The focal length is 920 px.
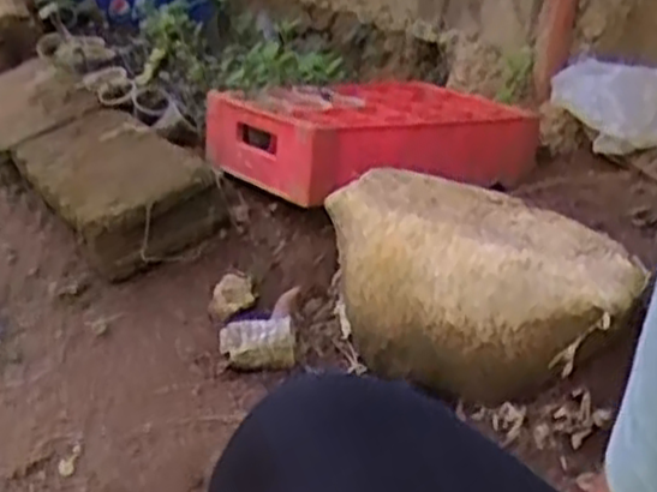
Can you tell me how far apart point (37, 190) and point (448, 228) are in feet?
2.394

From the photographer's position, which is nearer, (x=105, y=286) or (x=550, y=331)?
(x=550, y=331)

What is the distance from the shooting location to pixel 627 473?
305 millimetres

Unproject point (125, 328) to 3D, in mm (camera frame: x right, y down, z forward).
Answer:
(-263, 107, 1195)

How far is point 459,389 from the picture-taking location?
1023mm

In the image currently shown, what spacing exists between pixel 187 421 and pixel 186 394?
0.057m

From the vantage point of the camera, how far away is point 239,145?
1.355 metres

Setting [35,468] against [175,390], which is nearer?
[35,468]

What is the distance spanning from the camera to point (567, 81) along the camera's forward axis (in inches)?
60.70

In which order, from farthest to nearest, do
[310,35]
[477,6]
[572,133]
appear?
[310,35]
[477,6]
[572,133]

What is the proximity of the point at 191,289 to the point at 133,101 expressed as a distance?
0.380 m

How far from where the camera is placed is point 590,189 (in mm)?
1433

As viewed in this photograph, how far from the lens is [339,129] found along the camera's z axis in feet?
4.137

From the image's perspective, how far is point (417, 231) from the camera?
3.435 feet

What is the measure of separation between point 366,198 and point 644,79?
65.9 cm

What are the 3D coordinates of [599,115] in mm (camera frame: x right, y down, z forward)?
(425, -204, 1453)

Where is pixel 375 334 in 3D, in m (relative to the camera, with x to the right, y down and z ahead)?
(0.054, 0.101, 1.063)

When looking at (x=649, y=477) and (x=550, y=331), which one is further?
(x=550, y=331)

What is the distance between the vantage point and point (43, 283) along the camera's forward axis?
133.6 centimetres

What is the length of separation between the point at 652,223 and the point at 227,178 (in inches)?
23.82

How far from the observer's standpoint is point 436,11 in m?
1.857

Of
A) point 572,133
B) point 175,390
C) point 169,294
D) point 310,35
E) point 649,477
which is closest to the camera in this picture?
point 649,477

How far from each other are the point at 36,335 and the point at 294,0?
125.4 cm
